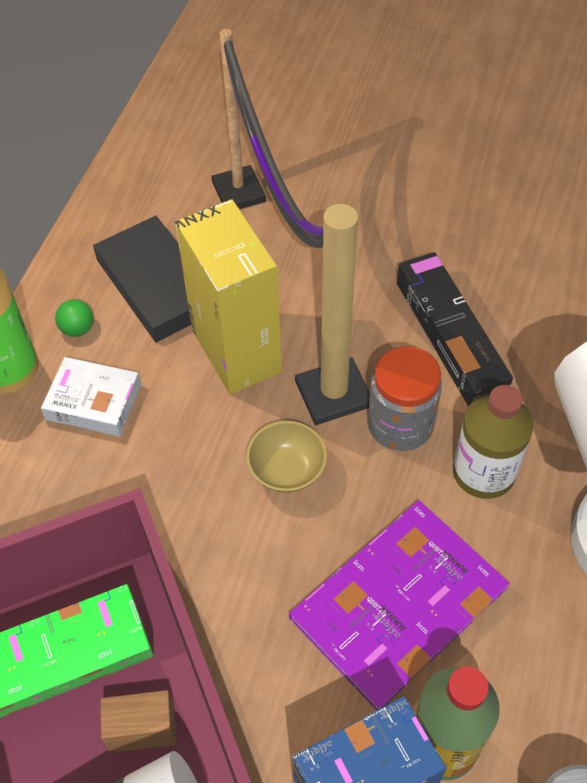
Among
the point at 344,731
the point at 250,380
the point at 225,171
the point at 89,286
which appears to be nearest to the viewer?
the point at 344,731

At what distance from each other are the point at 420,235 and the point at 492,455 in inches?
14.59

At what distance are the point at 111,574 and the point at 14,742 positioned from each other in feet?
0.58

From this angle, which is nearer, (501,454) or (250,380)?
(501,454)

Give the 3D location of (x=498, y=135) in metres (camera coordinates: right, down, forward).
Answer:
(0.269, -0.336, 1.349)

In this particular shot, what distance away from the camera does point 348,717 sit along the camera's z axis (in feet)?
3.10

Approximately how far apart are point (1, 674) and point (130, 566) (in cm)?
19.2

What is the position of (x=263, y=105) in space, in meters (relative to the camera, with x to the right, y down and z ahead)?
(-0.041, -0.386, 1.386)

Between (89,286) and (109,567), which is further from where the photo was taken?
(89,286)

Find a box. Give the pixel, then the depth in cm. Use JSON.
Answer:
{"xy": [148, 275], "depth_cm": 119.1}

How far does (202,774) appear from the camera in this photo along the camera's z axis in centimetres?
91.5

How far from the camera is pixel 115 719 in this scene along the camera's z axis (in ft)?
2.92

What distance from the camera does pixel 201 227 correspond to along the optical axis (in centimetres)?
102.2

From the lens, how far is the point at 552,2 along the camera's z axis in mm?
1496

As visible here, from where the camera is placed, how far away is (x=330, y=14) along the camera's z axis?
1487 millimetres

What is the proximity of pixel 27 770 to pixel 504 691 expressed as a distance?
439 millimetres

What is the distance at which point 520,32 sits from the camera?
4.792 ft

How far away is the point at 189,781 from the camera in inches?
31.31
